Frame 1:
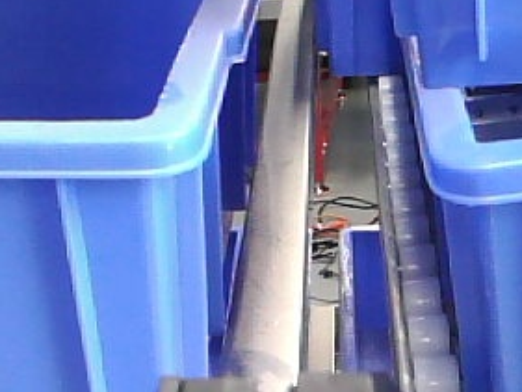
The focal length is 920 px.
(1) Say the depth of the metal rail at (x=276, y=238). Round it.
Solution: 53 centimetres
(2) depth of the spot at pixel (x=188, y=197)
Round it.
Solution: 34 centimetres
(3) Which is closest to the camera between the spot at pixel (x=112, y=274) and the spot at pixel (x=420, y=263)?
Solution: The spot at pixel (x=112, y=274)
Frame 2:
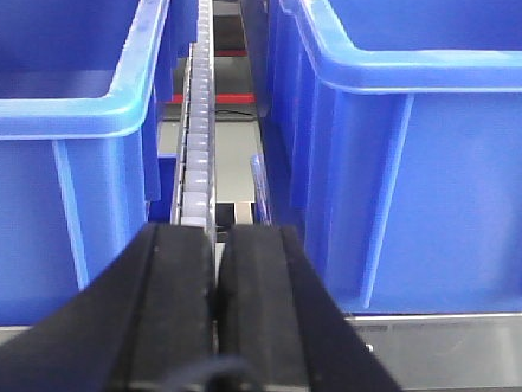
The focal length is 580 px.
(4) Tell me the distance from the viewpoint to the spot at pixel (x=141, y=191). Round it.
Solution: 33 centimetres
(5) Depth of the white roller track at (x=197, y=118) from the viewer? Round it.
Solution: 61 centimetres
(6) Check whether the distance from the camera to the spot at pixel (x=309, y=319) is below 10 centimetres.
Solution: Yep
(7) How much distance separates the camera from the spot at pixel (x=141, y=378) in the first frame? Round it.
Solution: 35 centimetres
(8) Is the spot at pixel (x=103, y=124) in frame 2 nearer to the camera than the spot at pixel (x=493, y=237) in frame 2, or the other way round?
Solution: The spot at pixel (x=103, y=124) in frame 2
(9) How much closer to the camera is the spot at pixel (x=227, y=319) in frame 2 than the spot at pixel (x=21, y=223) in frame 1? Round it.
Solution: 23 centimetres
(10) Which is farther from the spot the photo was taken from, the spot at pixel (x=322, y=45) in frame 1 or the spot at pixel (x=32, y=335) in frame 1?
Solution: The spot at pixel (x=322, y=45) in frame 1
